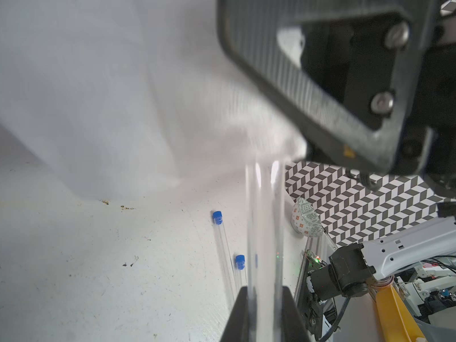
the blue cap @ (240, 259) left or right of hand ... left
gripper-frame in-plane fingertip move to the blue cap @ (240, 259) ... left 2.5 cm; down 17.6 cm
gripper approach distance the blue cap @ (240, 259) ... 17.9 cm
